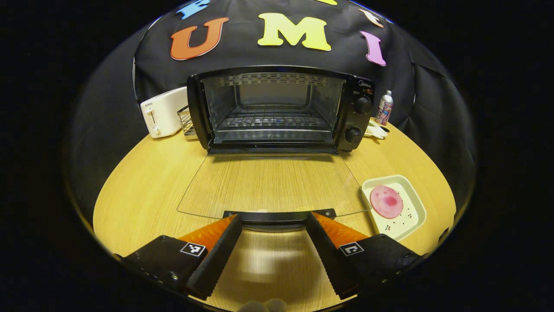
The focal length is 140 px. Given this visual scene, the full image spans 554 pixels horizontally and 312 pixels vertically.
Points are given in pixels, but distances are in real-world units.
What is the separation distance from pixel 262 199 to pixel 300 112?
29.6 cm

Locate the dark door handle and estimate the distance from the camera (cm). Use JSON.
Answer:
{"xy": [279, 215], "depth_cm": 15.3}

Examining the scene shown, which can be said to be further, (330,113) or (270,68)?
(330,113)

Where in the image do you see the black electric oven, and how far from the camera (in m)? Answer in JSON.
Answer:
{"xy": [277, 108], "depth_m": 0.384}

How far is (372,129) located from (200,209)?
49.6 cm

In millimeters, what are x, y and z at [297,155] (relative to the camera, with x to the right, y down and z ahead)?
(45, -8, 273)

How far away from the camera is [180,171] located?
0.760ft

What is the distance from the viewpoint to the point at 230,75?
0.524 ft

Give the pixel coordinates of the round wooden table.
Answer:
(143, 182)

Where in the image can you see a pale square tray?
(394, 206)

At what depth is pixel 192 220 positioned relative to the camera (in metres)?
0.155

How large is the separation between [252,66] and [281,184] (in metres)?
0.208

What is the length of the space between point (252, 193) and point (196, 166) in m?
0.138

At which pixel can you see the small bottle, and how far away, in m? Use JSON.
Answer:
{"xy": [384, 108], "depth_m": 0.380}

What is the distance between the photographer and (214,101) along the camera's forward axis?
0.229 m

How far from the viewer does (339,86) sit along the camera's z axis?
7.17 inches

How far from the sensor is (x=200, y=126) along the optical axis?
0.219 m

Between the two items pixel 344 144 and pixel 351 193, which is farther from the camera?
pixel 344 144

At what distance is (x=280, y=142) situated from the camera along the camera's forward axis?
9.94 inches

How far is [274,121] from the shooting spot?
0.307m

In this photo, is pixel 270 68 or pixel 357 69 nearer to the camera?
pixel 270 68

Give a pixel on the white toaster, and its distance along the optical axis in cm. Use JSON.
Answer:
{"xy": [162, 112], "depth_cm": 27.0}

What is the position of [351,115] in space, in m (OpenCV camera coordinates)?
(0.130, -0.086, 0.201)
